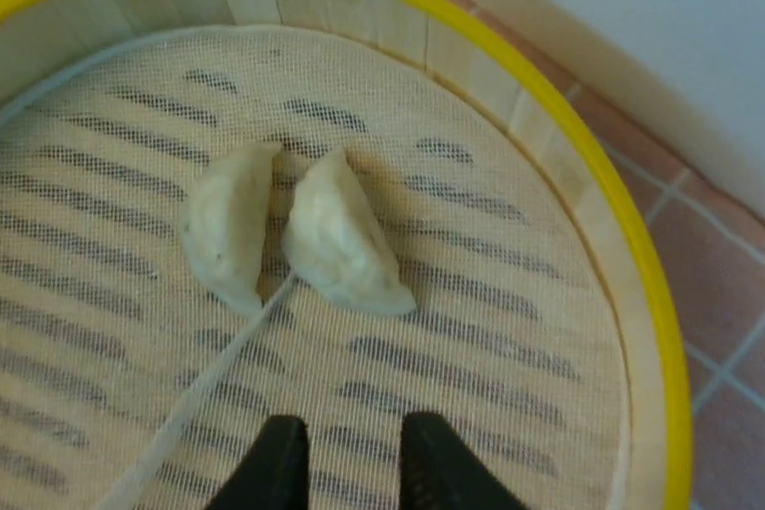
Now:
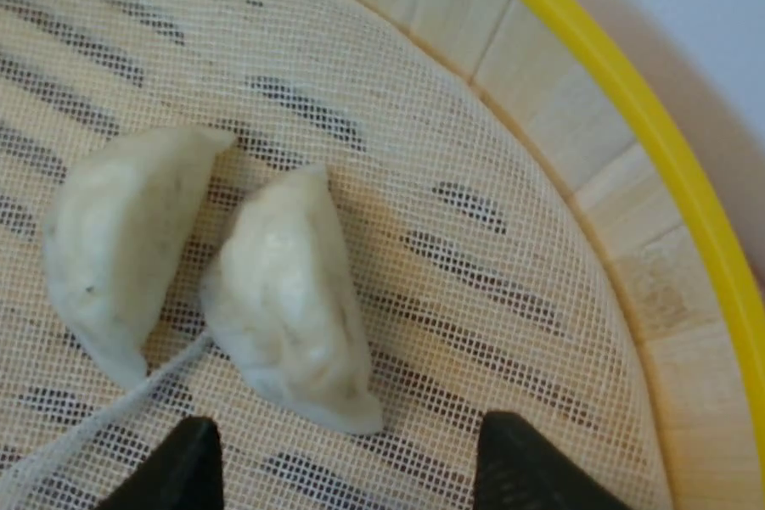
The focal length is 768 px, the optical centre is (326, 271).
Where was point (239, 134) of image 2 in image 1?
[283, 141]
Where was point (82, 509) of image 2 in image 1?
[244, 390]
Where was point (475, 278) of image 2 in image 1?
[453, 196]
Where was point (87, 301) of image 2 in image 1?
[218, 264]
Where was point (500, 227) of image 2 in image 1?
[462, 159]
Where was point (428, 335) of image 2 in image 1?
[433, 241]
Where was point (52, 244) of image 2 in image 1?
[187, 237]
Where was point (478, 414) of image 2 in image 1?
[474, 281]
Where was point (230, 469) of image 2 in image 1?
[327, 356]
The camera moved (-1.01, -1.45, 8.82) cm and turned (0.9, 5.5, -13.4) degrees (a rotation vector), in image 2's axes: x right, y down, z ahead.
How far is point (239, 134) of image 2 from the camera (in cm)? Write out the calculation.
In image 1: (283, 141)
Lens distortion: small
Without the rotation = (283, 141) rotated by (-0.9, -5.5, 13.4) degrees = (240, 137)
Parallax in y = 137 − 134 = 3 px, too small to triangulate
Depth ≈ 17.2 cm
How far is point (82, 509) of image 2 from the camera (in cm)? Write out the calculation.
In image 1: (244, 390)
Lens distortion: small
Without the rotation = (244, 390) rotated by (-0.9, -5.5, 13.4) degrees = (141, 373)
Parallax in y = 373 − 509 = -136 px
Pixels from centre = 373 − 271 = 102 px
Depth = (focal length × move down − pixels from centre × move ahead) ÷ parallax = (768 × (-1.45) − 102 × 8.82) ÷ (-136) = (-1113.6 − 899.64) ÷ (-136) = -2013.24 ÷ (-136) = 14.8 cm
